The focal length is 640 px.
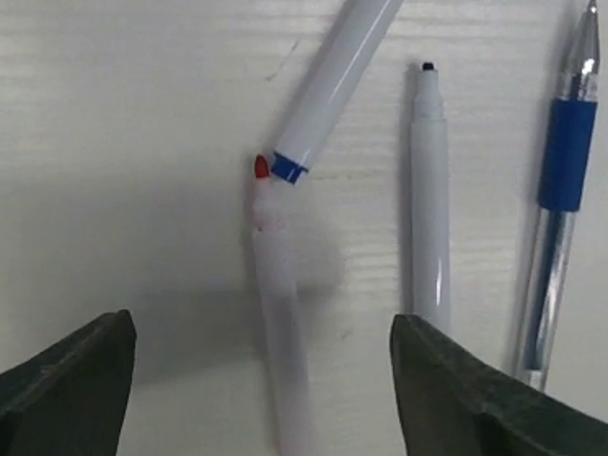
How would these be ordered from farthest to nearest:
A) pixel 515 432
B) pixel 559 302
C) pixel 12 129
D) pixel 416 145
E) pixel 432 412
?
pixel 559 302 > pixel 416 145 > pixel 12 129 > pixel 432 412 > pixel 515 432

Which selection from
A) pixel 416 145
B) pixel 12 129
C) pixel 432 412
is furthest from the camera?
pixel 416 145

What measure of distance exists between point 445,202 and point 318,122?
40mm

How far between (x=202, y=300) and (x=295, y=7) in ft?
0.242

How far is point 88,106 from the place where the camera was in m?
0.142

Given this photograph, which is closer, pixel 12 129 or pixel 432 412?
pixel 432 412

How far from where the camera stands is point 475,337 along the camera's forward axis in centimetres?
18.4

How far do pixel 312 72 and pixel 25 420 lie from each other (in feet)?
0.327

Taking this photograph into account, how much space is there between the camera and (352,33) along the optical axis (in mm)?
150

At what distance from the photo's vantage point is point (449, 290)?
172 millimetres

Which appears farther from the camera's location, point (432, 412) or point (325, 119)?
point (325, 119)

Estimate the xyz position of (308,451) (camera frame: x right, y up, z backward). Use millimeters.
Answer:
(1, -63, -176)

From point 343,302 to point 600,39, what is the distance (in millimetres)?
96

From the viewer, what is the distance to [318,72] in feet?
0.493

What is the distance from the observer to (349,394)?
178mm

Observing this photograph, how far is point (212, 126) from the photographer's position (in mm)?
150

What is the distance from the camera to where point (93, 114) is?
14.2 cm

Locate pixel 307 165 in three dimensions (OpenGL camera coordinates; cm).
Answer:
(0.1, 1.5, -15.3)

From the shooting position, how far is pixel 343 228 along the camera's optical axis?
0.165 metres

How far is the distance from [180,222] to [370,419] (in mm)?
80

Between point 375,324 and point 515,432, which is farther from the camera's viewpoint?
point 375,324

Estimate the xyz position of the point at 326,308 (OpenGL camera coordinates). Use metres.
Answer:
(0.006, -0.021, -0.169)
